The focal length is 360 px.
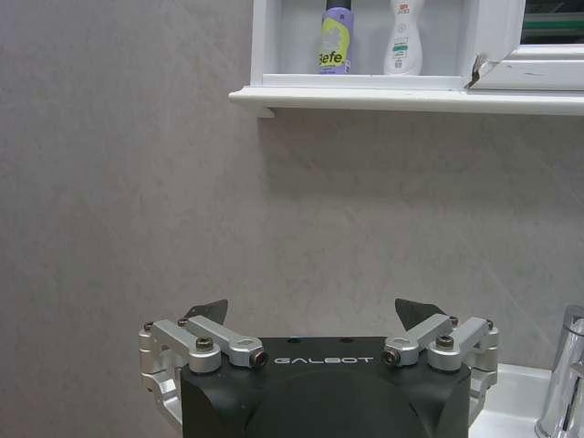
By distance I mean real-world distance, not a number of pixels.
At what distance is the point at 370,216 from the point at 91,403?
2.143 ft

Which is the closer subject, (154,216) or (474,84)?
(474,84)

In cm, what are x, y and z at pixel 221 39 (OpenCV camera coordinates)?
(-11.7, -29.2, 55.7)

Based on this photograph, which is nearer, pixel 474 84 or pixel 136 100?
pixel 474 84

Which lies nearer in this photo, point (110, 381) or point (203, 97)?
point (203, 97)

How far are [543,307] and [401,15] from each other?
18.19 inches

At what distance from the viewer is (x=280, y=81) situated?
0.454 meters

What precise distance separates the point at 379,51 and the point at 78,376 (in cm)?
79.8

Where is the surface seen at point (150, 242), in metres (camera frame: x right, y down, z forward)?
(-0.256, 0.033, 0.623)

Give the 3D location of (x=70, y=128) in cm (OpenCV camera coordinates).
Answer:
(-39.9, -16.9, 62.1)

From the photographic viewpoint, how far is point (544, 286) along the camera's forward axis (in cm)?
51.9

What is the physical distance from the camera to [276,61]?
0.506 meters

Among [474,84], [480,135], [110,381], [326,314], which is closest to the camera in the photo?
[474,84]

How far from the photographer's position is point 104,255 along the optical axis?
64.1 cm

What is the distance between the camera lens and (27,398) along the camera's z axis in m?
0.715

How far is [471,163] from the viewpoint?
516 mm

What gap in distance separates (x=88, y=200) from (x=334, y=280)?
18.16 inches

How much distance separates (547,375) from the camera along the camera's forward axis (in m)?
0.513

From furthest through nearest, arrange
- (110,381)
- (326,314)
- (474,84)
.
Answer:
(110,381)
(326,314)
(474,84)

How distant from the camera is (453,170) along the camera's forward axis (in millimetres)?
521

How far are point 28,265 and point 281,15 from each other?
0.645 m

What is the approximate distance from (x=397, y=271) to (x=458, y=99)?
26.6 cm

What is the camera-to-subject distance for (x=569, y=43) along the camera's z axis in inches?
16.36
